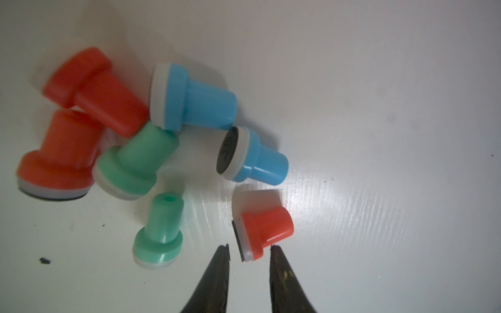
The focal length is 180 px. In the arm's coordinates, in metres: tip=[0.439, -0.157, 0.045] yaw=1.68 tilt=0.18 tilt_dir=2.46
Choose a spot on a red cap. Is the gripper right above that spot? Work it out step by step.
Red cap: at (82, 84)
Spot straight below the gripper: (248, 248)
Gap right in the image ≈ -0.065 m
Gap up in the image ≈ 0.082 m
Image right, in the arm's axes = (cos(yaw), sin(yaw)) = (cos(1.68), sin(1.68)) = (-0.109, 0.994)
Image up, in the arm's axes = (-sin(yaw), cos(yaw)) = (-0.994, -0.109)
Move = gap right × image right + gap up × image up = -0.065 × (-0.109, 0.994) + 0.082 × (-0.994, -0.109) = (-0.074, -0.074) m
Target = tip + move = (0.439, -0.157) + (-0.074, -0.074) = (0.365, -0.231) m
Length of the move = √((-0.074)² + (-0.074)²) = 0.105 m
Lined up (within 0.02 m)? 0.105 ≥ 0.02, so no
